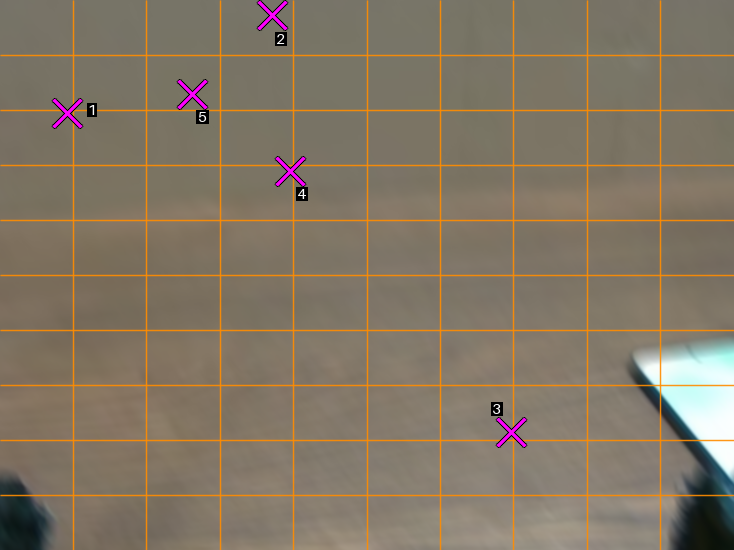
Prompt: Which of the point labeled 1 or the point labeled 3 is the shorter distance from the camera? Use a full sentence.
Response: In this photo, of the point labeled 1 and the point labeled 3, the one closer to the camera is the point labeled 3.

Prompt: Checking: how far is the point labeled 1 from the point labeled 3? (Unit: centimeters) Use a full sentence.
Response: distance from the point labeled 1 to the point labeled 3 is roughly 44.7 cm

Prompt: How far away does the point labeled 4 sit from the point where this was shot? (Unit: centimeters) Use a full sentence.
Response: The point labeled 4 has a depth from the camera of 61.0 cm.

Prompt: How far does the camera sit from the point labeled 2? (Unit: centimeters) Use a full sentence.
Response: The camera sees the point labeled 2 at a depth of 54.7 cm.

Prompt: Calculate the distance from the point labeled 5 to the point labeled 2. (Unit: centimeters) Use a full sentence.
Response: Measured point to point, the point labeled 5 and the point labeled 2 are 9.4 cm apart.

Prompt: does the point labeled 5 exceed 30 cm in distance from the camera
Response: Yes.

